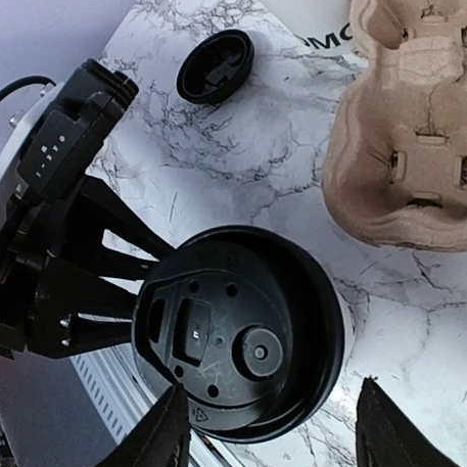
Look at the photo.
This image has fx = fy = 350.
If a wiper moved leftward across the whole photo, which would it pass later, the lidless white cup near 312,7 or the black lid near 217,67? the black lid
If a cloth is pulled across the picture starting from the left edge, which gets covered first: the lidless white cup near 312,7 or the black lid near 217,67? the black lid
